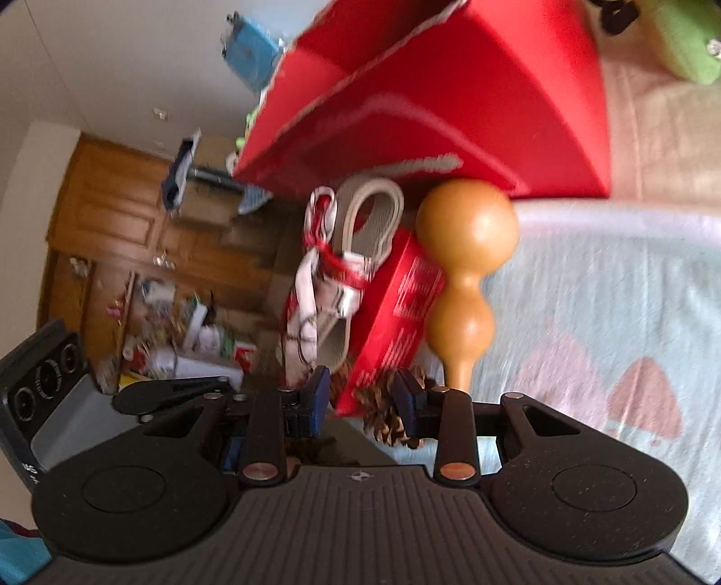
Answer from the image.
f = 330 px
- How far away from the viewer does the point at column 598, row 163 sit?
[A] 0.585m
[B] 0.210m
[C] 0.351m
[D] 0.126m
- [D] 0.126m
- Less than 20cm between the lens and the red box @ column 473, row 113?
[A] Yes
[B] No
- [A] Yes
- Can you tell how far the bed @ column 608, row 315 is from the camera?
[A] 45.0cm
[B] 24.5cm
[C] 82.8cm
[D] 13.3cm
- [D] 13.3cm
